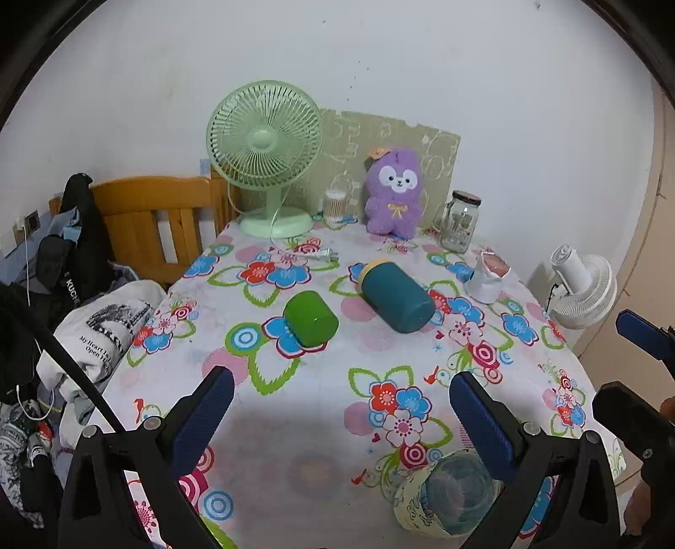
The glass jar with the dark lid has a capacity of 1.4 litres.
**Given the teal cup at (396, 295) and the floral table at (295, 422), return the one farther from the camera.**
the teal cup

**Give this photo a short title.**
Flowery Tabletop Within Reach

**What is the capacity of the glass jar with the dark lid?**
The glass jar holds 1.4 litres.

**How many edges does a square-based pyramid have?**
A square-based pyramid has eight edges.

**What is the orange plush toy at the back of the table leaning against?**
It's purple, and leans against a patterned board.

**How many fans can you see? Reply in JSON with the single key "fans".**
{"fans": 2}

